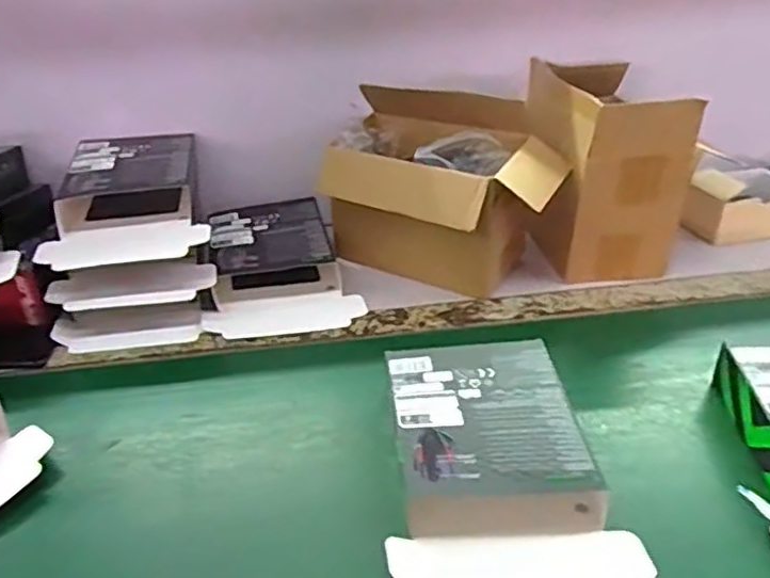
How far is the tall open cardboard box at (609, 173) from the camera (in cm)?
90.3
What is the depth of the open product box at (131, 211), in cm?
86.1
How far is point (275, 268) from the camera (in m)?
0.864
